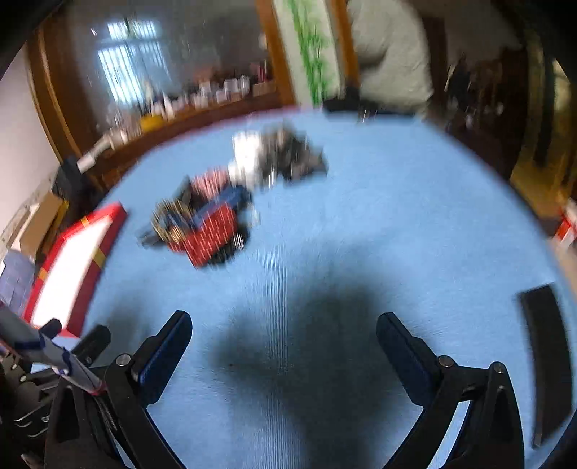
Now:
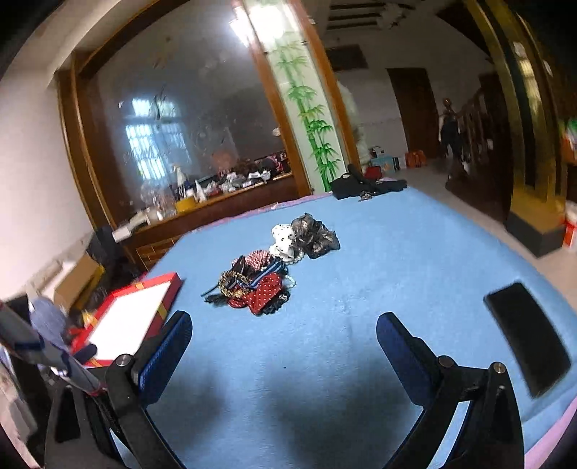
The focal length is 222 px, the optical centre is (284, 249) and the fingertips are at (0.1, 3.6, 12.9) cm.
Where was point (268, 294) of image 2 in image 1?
[215, 238]
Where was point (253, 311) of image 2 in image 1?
[193, 262]
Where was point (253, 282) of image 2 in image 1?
[196, 218]
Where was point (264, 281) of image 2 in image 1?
[210, 217]
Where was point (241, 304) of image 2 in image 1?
[180, 250]
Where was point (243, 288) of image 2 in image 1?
[181, 228]
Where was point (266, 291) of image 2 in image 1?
[212, 234]
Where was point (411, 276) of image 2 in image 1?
[424, 234]
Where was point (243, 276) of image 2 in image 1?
[187, 209]
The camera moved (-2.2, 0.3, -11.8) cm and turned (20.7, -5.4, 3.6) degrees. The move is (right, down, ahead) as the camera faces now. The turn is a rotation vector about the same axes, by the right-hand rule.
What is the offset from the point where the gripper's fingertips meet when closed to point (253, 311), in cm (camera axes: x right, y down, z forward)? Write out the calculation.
Match in image 1: (193, 262)
Lens distortion: small
With the camera's turn undone = (193, 262) rotated by (-20.7, 5.4, -3.6) degrees = (213, 352)
Disparity in y = 352 - 311 = 41 px
Pixels from centre = 352 - 249 = 103 px
Depth = (focal length * move down - pixels from centre * move ahead) / disparity = (222 * 0.3 - 103 * (-11.8)) / 41 = (66.6 - (-1215.4)) / 41 = 1282 / 41 = 31.3 cm
Right of the camera: about -4.6 cm
Down from the camera: about 9.0 cm
From the fingertips = (right, down, depth) - fingertips = (-4.6, 9.0, 31.3) - (0.1, 3.6, 12.9) = (-4.7, 5.4, 18.4) cm
Would closing now pinch that exact spot? no
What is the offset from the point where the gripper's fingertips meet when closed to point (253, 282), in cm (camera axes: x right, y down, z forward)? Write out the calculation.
Match in image 1: (196, 218)
Lens distortion: too large to triangulate
Depth by eye: about 33.9 cm
Right of the camera = (x - centre x) * depth / focal length = (253 - 284) * 33.9 / 222 = -4.7 cm
Down from the camera = (y - centre y) * depth / focal length = (282 - 249) * 33.9 / 222 = 5.0 cm
From the fingertips = (right, down, depth) - fingertips = (-4.7, 5.0, 33.9) - (0.1, 3.6, 12.9) = (-4.8, 1.4, 21.0) cm
Would closing now pinch that exact spot? no
